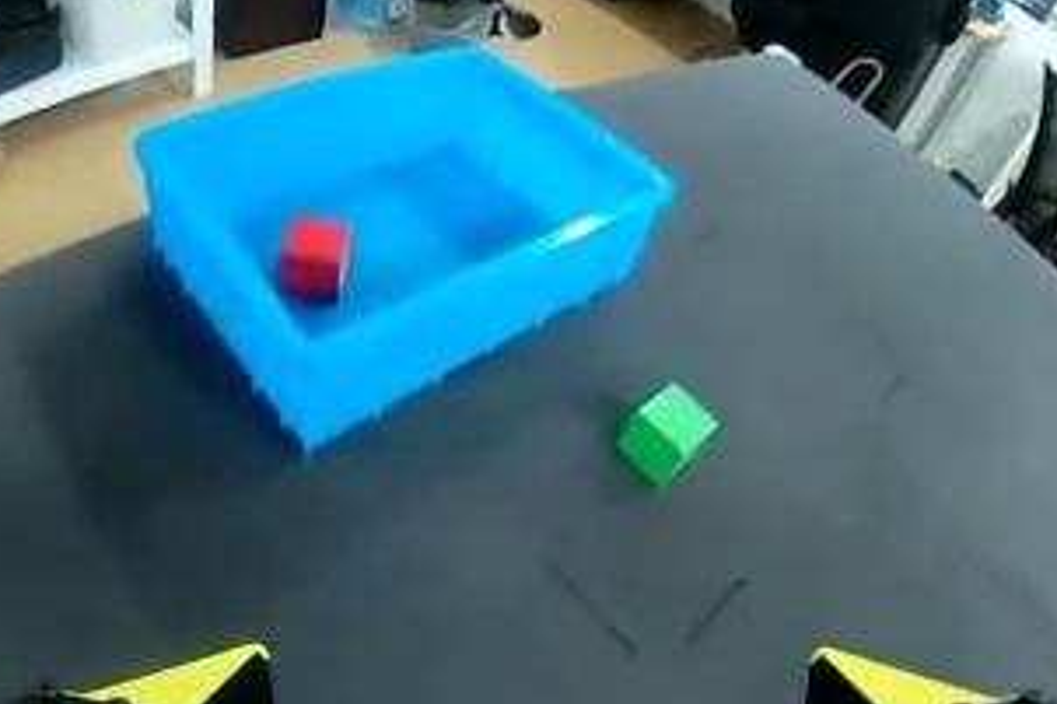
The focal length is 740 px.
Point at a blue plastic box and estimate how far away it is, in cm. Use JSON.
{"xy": [491, 208], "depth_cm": 43.2}
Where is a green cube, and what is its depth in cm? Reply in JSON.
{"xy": [670, 425], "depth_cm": 32.4}
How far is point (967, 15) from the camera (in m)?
1.56
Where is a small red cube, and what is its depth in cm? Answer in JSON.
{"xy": [313, 260], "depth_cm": 33.0}
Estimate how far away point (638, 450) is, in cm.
33.6
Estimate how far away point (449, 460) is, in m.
0.32
